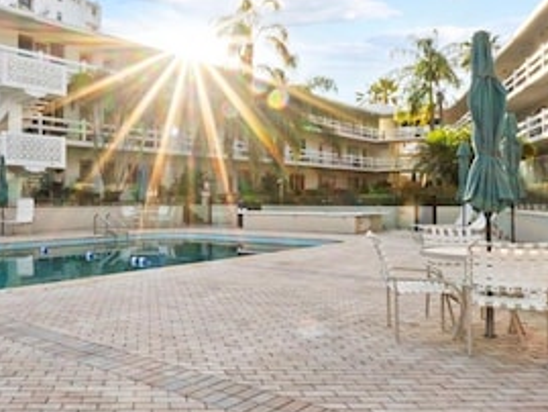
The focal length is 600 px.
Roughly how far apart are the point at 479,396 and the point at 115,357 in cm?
287

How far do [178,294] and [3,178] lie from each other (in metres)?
13.3

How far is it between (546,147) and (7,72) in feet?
80.6

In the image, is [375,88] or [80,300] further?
[375,88]

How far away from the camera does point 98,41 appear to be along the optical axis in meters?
28.2

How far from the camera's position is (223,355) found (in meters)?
5.39

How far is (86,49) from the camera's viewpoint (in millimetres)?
29204

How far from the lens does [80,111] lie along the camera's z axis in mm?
28088

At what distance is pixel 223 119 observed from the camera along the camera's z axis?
86.4 feet

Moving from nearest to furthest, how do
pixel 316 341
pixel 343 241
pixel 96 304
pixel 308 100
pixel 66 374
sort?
1. pixel 66 374
2. pixel 316 341
3. pixel 96 304
4. pixel 343 241
5. pixel 308 100

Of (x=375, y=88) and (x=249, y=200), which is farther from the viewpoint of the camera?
(x=375, y=88)

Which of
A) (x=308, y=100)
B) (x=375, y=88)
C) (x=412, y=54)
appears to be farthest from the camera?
(x=375, y=88)

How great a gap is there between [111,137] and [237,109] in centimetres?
603

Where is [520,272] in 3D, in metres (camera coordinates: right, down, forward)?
(1.99, 0.56, 5.52)

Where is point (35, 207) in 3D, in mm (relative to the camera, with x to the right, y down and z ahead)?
(-8891, 33, 21128)

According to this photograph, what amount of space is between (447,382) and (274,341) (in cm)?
168

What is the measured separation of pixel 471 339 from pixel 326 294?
3.22 meters

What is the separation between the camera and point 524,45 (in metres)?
32.0

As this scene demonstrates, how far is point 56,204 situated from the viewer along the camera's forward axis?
2193 cm

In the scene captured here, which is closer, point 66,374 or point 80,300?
point 66,374

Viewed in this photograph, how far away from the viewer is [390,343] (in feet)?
19.9

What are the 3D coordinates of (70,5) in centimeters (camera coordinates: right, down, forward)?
(-1847, -1813, 5203)

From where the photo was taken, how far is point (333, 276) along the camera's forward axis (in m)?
10.8
